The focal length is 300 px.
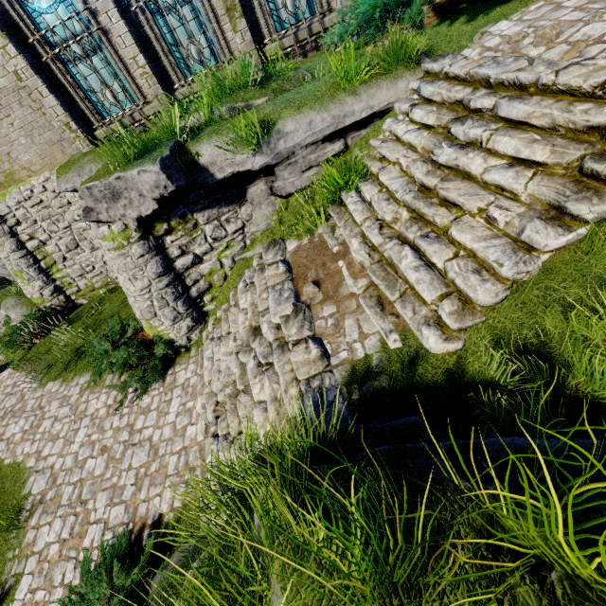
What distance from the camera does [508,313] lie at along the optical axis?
3088 millimetres

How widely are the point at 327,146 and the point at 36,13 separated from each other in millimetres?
9002

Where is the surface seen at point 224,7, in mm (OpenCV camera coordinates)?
(-2047, -7755, 7941)

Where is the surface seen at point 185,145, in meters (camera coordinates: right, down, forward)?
(-2.59, -3.47, 6.67)

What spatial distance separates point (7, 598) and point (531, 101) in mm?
11491

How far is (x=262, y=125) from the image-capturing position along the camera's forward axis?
584 cm

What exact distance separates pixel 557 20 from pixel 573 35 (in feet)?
2.33

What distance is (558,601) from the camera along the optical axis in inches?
50.2

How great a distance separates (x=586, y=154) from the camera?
2.92 metres

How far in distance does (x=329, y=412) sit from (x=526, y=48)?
5551mm

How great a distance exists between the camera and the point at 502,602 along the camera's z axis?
1309 mm

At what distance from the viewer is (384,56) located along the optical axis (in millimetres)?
5613

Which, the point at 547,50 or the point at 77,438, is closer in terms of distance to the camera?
the point at 547,50

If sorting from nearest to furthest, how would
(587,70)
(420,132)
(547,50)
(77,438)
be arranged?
(587,70) < (547,50) < (420,132) < (77,438)

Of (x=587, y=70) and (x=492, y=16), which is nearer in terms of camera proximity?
(x=587, y=70)

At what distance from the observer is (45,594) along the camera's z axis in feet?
17.8

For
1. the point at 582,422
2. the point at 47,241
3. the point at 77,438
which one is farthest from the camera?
the point at 47,241

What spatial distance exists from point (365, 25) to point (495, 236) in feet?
24.4

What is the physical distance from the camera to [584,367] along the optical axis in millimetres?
2342

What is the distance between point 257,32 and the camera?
341 inches

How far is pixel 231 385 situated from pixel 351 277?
3.02m

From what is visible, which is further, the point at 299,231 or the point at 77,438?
the point at 77,438

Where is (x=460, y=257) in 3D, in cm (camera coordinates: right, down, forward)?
(188, -55, 361)
